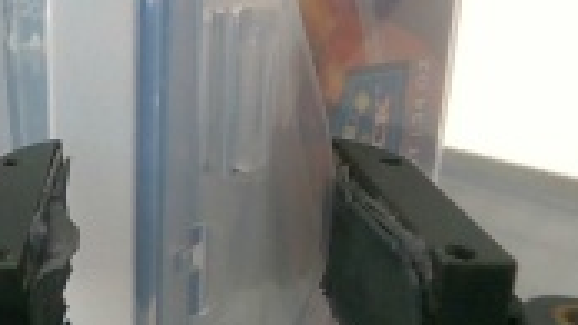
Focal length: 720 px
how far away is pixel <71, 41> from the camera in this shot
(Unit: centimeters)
9.7 cm
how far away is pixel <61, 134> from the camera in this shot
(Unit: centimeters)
10.6 cm
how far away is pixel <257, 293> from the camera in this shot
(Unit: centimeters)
9.6 cm
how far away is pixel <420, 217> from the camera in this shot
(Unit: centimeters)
8.4 cm
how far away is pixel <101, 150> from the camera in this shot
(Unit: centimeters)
9.2 cm
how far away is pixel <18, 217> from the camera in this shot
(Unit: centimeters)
7.5 cm
